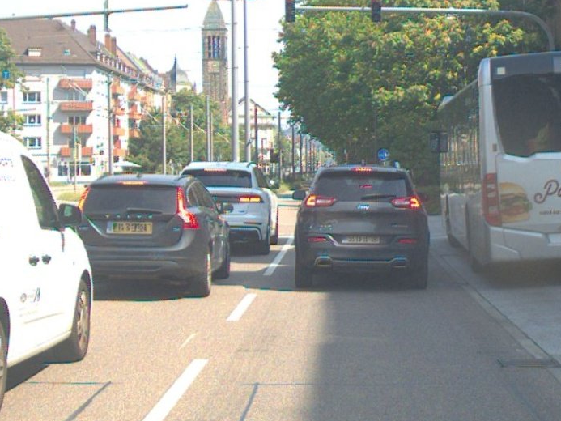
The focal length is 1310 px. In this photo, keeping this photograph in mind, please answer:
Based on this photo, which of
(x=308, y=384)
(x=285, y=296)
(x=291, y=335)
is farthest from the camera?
(x=285, y=296)

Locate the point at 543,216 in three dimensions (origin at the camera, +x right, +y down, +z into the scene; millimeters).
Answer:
(3517, 80, 17293)

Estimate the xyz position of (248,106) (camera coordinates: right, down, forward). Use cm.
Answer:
(-156, -501, 6600)

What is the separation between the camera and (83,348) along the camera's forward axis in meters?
10.8

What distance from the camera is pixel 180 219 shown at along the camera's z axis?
1607 centimetres

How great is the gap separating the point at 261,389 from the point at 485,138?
28.1 feet

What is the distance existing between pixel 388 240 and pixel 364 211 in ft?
1.72

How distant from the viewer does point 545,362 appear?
10848 millimetres

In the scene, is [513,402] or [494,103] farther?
[494,103]

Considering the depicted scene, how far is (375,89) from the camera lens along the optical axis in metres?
77.8

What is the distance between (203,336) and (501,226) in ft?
19.4

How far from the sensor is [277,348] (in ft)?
38.6

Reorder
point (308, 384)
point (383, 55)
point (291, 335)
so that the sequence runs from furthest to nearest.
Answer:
point (383, 55)
point (291, 335)
point (308, 384)

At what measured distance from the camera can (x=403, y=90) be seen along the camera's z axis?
73.3m

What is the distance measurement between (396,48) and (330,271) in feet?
184

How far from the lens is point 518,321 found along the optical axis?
45.0 ft

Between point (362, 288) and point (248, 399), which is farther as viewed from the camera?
point (362, 288)

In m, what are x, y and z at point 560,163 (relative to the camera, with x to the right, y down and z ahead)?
(3.75, -0.60, 17.26)

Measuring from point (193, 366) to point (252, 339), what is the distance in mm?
1663

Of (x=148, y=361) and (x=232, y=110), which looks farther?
(x=232, y=110)

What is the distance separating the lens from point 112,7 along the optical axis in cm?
3486

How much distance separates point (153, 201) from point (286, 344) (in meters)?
4.33

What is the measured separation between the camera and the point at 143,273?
1600 cm
